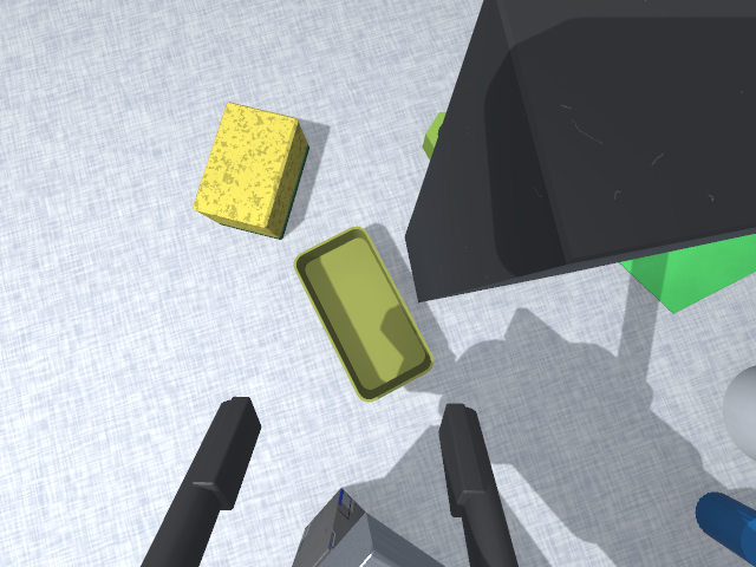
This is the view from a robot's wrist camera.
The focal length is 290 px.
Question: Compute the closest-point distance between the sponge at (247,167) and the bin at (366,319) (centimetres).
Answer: Roughly 2.9cm

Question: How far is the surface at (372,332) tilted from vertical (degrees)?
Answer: Roughly 90 deg

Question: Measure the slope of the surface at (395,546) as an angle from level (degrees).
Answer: Roughly 90 deg

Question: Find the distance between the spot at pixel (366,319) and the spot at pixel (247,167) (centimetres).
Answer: Roughly 14.8cm

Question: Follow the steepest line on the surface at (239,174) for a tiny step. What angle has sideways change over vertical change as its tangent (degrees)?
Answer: Roughly 90 deg

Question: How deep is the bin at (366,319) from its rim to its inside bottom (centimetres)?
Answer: Roughly 2.7cm

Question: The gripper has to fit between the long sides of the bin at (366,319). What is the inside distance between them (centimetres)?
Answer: Roughly 5.8cm

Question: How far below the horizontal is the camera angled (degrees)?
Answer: Roughly 84 deg

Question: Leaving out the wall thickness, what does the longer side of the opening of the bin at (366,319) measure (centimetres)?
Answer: Roughly 11.8cm

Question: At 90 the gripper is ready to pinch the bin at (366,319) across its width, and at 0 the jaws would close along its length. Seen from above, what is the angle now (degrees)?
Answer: Roughly 61 deg

